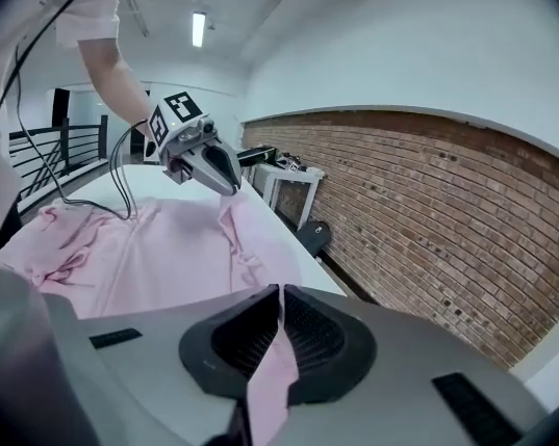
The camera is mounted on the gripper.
<question>Is the spot at x=366, y=208 in front of the spot at x=230, y=263, as seen from the camera?
[a] No
[b] Yes</question>
<answer>a</answer>
<question>How far away does the spot at x=299, y=315 sit from the point where this was shot?
[a] 92mm
[b] 26mm
[c] 39mm
[d] 60mm</question>
<answer>a</answer>
<question>Tell me how far into the scene the spot at x=332, y=207 sits, measured from the camera.
[a] 1412mm
[b] 2557mm
[c] 431mm
[d] 780mm</question>
<answer>a</answer>
<question>does the spot at x=174, y=167 sit further than 100mm away from the lens
[a] No
[b] Yes</question>
<answer>b</answer>
<question>What is the depth value of the spot at x=285, y=189?
[a] 1002mm
[b] 4317mm
[c] 2079mm</question>
<answer>c</answer>
